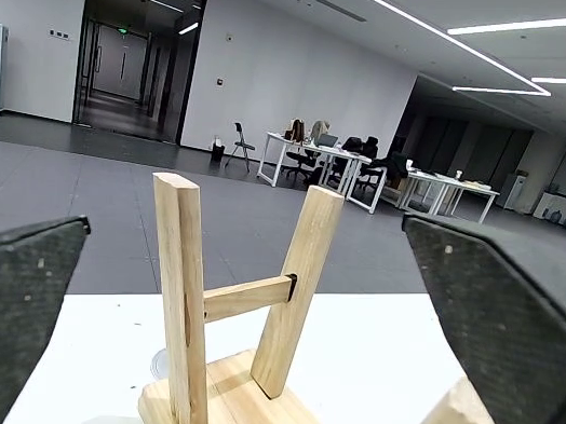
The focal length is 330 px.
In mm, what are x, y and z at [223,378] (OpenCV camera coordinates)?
(-64, 177, 343)

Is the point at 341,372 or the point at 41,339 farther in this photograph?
the point at 341,372

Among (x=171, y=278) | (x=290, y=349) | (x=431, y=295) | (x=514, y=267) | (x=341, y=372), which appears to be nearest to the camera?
(x=514, y=267)

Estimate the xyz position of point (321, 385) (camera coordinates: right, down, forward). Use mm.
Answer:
(47, 215, 405)

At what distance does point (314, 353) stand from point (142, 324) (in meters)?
0.24

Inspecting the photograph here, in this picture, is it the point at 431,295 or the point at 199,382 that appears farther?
the point at 199,382

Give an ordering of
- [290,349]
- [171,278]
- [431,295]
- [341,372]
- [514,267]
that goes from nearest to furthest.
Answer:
[514,267] < [431,295] < [171,278] < [290,349] < [341,372]

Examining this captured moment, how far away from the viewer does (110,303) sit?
0.43m

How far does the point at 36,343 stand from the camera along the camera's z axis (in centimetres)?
7.3

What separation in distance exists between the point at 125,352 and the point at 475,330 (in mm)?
388

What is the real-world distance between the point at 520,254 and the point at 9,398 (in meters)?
0.11

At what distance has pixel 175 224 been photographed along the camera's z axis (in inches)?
8.13

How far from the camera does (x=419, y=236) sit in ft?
0.30

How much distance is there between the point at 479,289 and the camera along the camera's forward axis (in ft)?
0.23

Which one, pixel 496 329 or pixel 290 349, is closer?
pixel 496 329

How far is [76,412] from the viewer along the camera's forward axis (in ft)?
0.92

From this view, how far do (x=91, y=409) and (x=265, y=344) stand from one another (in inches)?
6.59

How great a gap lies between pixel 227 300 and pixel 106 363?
0.19 metres

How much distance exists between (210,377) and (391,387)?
0.26 meters

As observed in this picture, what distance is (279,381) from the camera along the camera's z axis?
13.12 inches

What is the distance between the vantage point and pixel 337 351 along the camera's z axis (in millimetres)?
490

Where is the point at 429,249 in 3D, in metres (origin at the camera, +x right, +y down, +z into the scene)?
(0.038, 0.010, 0.087)

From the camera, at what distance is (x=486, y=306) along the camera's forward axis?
6.7 cm
